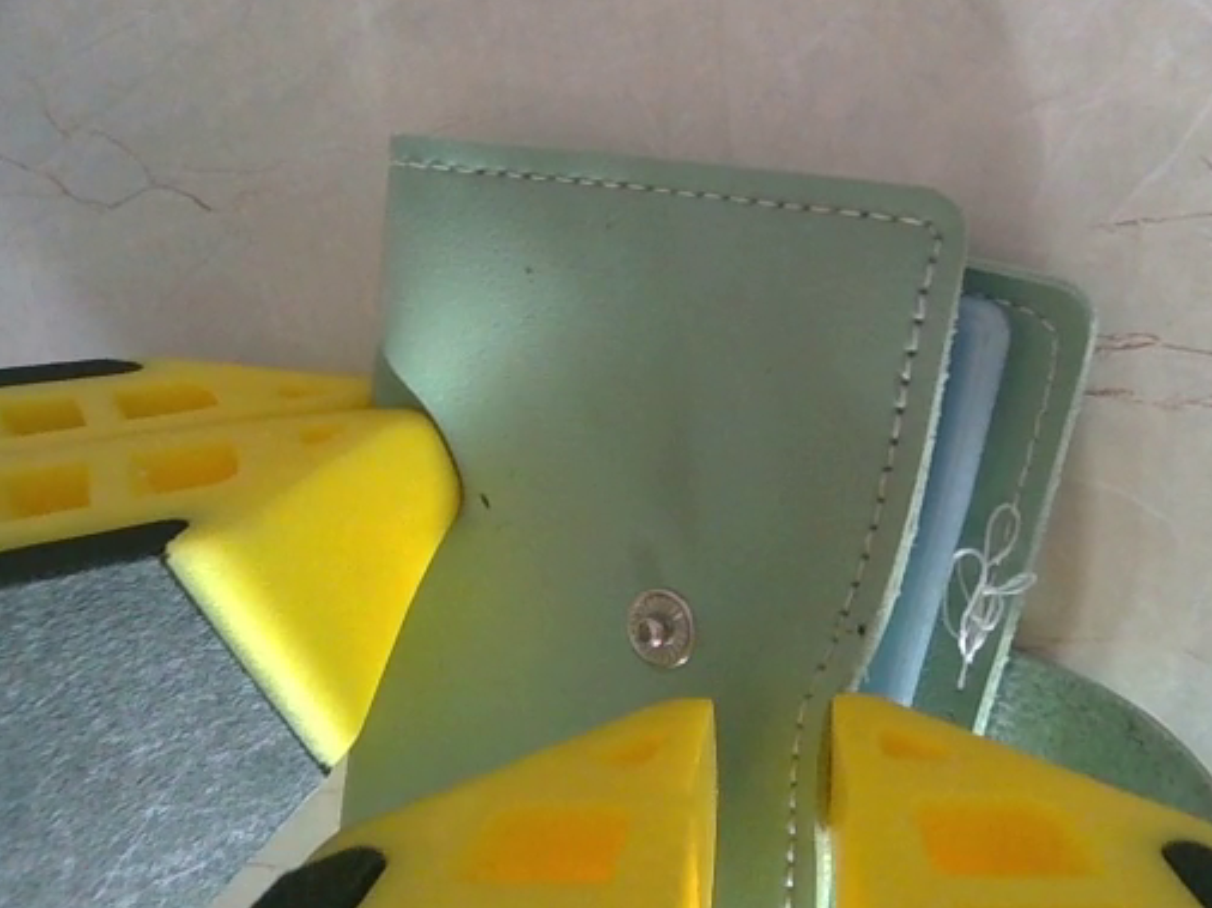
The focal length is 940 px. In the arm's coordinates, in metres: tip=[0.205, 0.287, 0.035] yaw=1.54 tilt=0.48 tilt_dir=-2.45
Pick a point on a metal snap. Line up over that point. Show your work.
Metal snap: pixel (662, 626)
Going straight down, the gripper lands at: (785, 716)
Offset right in the image ~ -0.015 m
Offset up in the image ~ 0.009 m
Image right, in the arm's axes = (cos(yaw), sin(yaw)) = (cos(1.54), sin(1.54)) = (0.031, 1.000)
Image up, in the arm's axes = (-sin(yaw), cos(yaw)) = (-1.000, 0.031)
Move = offset right * image right + offset up * image up = -0.015 * (0.031, 1.000) + 0.009 * (-1.000, 0.031) = (-0.009, -0.015) m
New position = tip + move = (0.205, 0.287) + (-0.009, -0.015) = (0.196, 0.272) m
Distance to move = sqrt((-0.009)**2 + (-0.015)**2) = 0.017 m
Lined up already (within 0.02 m)? 0.017 < 0.02, so yes
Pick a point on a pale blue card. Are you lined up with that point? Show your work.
Pale blue card: pixel (947, 511)
Going straight down, the gripper lands at: (785, 716)
Offset right in the image ~ 0.015 m
Offset up in the image ~ 0.022 m
Image right, in the arm's axes = (cos(yaw), sin(yaw)) = (cos(1.54), sin(1.54)) = (0.031, 1.000)
Image up, in the arm's axes = (-sin(yaw), cos(yaw)) = (-1.000, 0.031)
Move = offset right * image right + offset up * image up = 0.015 * (0.031, 1.000) + 0.022 * (-1.000, 0.031) = (-0.022, 0.016) m
New position = tip + move = (0.205, 0.287) + (-0.022, 0.016) = (0.183, 0.303) m
Distance to move = sqrt((-0.022)**2 + 0.016**2) = 0.027 m
Lined up (within 0.02 m)? 0.027 >= 0.02, so no
